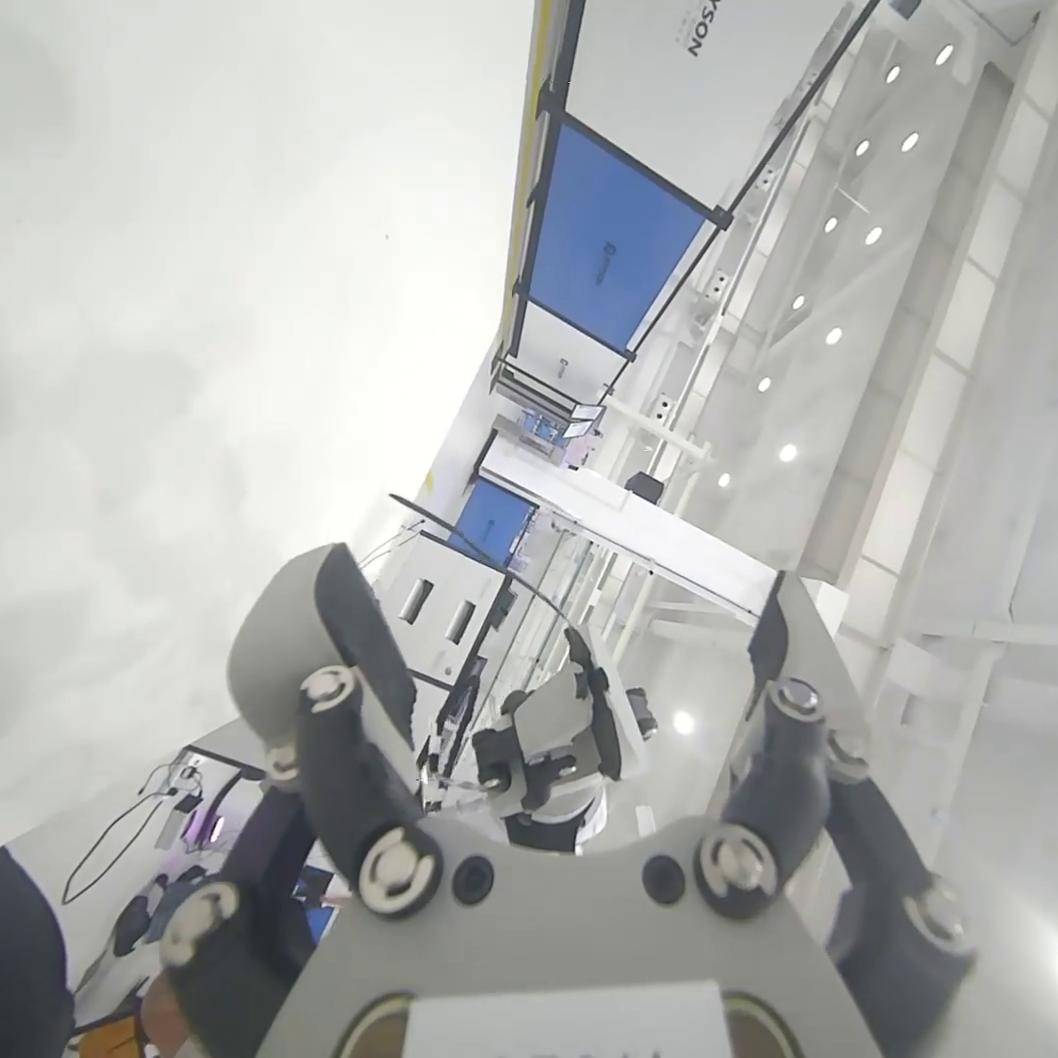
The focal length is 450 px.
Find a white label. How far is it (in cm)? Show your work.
Position in the image: (653, 1019)
Endpoints: (409, 1019), (724, 1019)
Apparent span = 724 - 409 = 315 px
Real span ~ 3.3 cm
Distance from the camera = focal length * real span / apparent span = 450 * 3.3 / 315 = 4.7 cm
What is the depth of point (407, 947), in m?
0.054
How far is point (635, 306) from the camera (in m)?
2.808
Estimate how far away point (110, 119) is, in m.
0.115
